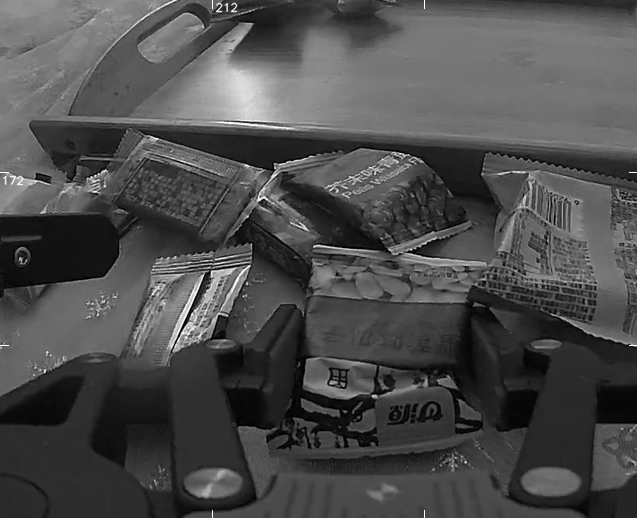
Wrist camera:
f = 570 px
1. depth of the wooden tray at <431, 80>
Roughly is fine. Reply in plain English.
Estimated at 30 cm.
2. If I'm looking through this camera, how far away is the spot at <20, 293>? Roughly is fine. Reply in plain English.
Around 21 cm.
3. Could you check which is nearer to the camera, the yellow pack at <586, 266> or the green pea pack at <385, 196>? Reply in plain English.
The yellow pack is nearer.
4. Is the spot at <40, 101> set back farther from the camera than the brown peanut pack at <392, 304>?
Yep.
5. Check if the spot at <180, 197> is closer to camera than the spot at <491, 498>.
Nope.
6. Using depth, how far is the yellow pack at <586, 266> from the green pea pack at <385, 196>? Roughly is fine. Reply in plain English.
It's about 7 cm.
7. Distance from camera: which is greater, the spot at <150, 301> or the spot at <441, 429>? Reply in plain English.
The spot at <150, 301> sits farther back.
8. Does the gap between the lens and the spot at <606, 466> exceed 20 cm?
Nope.
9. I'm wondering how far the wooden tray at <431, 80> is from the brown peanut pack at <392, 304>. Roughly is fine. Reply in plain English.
Best guess: 20 cm.
